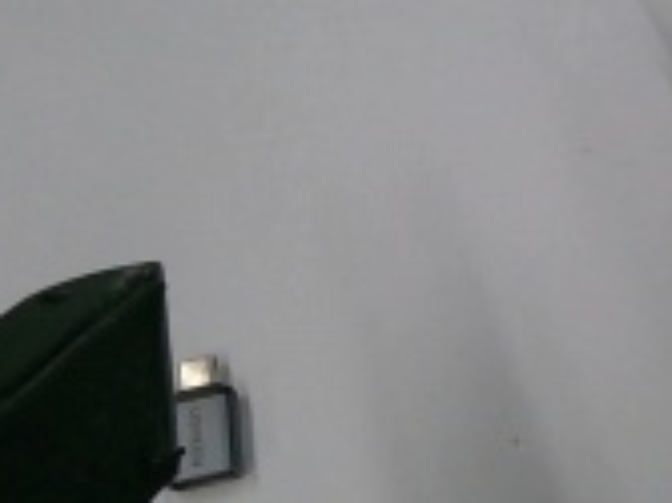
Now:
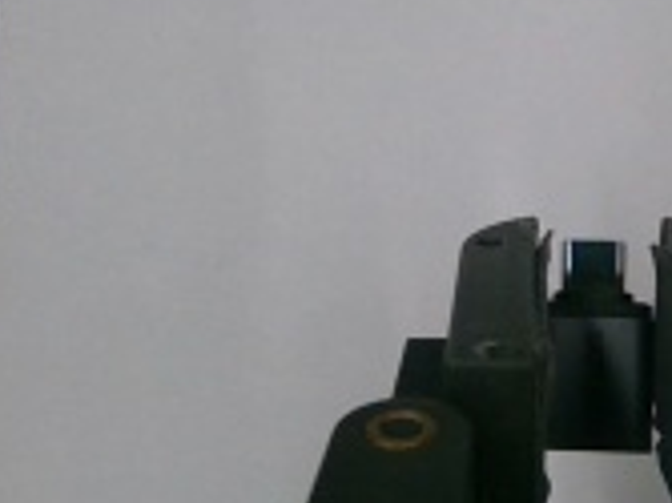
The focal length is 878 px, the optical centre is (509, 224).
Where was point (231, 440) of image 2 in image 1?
out of view
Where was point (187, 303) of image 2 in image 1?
hidden
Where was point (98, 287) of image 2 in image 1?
out of view
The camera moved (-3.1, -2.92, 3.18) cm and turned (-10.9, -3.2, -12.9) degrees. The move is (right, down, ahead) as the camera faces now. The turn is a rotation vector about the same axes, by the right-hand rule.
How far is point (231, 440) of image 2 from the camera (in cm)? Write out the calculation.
Match in image 1: out of view, so can't triangulate
Estimated depth ≈ 15.3 cm
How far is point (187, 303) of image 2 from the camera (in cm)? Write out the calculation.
Match in image 1: hidden, so can't triangulate
Estimated depth ≈ 16.1 cm
